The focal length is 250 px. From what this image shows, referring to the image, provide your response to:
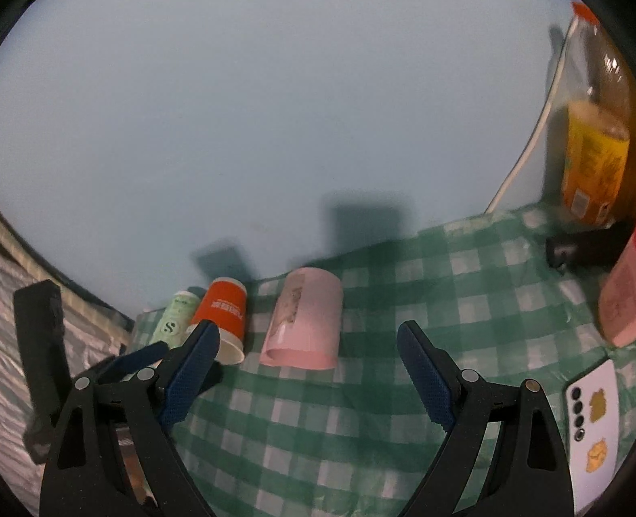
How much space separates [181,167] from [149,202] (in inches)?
3.37

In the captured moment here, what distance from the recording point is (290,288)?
255mm

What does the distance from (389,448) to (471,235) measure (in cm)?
25.0

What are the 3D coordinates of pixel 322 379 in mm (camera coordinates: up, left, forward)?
(-131, -6, 249)

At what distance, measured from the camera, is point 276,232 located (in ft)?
1.023

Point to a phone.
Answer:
[593, 416]

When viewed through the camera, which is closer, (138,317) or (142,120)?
(142,120)

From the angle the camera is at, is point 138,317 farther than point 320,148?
Yes

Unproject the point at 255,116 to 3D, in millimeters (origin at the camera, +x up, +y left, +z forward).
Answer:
(129, 56, 195)

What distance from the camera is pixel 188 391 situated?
7.3cm

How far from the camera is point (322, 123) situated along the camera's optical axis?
20.1 cm

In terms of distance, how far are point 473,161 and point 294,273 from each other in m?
0.232

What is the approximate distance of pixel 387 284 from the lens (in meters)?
0.284

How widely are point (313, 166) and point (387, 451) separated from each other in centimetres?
28.5

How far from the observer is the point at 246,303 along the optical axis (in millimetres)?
372

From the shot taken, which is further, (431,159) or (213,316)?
(213,316)

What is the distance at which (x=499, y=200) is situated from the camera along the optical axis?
0.241 meters

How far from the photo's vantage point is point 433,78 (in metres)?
0.155
